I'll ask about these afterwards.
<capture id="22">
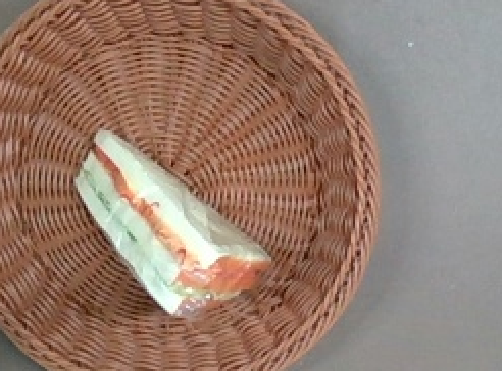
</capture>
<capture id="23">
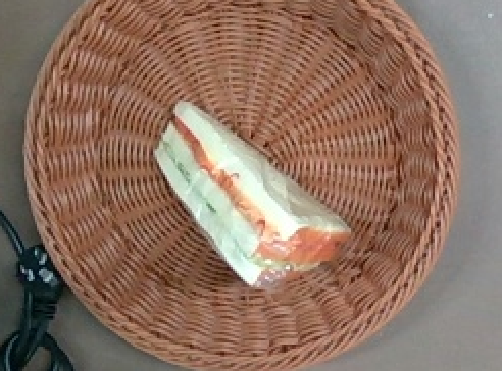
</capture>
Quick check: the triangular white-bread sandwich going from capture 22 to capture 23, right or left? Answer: Right.
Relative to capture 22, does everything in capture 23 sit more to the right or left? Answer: Right.
